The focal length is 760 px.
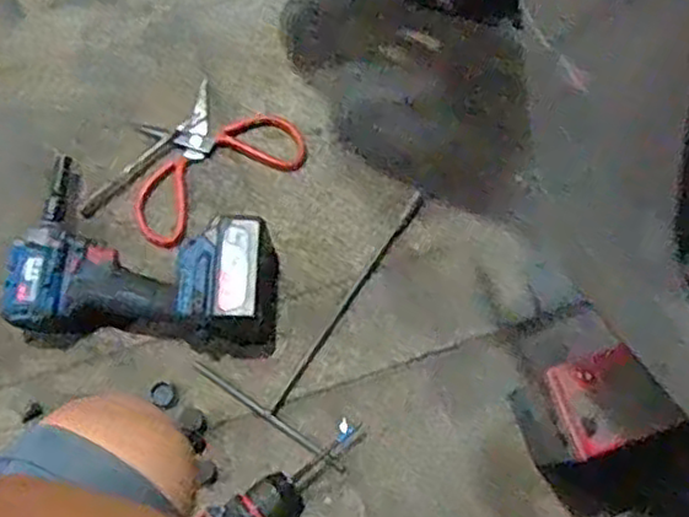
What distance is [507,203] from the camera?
803 mm

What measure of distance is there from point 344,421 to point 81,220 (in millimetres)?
340

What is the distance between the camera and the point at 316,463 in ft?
2.400

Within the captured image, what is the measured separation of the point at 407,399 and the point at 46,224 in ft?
1.316

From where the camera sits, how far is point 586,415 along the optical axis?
598mm

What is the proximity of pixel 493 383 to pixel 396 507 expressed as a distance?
153 mm

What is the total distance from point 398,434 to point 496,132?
1.089 ft

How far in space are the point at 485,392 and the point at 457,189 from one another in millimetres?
216

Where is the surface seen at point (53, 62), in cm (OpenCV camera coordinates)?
(-32.8, -22.1, 85.4)

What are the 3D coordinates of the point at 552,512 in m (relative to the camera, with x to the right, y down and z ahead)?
(0.195, 0.239, 0.715)

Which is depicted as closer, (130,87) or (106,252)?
(106,252)

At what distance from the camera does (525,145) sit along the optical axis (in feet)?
2.626

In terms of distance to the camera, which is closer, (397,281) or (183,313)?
(183,313)

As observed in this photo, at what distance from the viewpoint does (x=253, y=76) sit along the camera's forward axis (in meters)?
0.857

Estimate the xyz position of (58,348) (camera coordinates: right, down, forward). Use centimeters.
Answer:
(-28.9, 9.0, 76.5)

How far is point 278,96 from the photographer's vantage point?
84.8 cm

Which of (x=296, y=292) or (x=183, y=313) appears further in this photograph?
(x=296, y=292)

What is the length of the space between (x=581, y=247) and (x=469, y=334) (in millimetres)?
144

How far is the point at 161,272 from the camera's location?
30.59 inches

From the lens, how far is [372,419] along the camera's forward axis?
746 millimetres

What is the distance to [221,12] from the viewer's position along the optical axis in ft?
2.913
